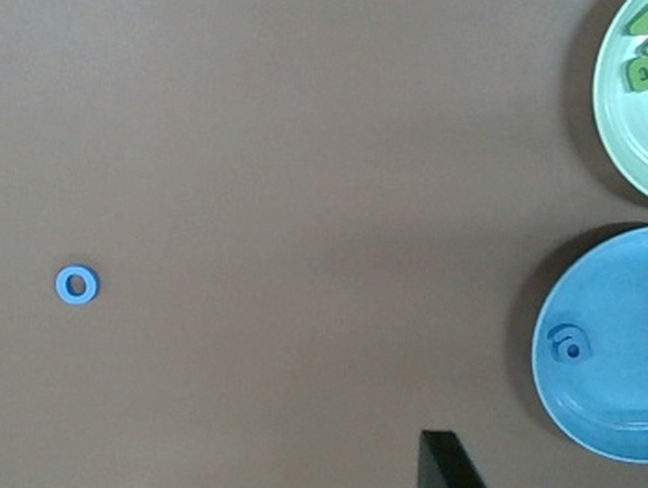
In this image, the depth of the spot at pixel (2, 462) is roughly 0.612m.
The scene depth at the spot at pixel (467, 425) is 0.632m.
In this image, the spot at pixel (548, 481) is behind the spot at pixel (385, 38) by roughly 0.104m.
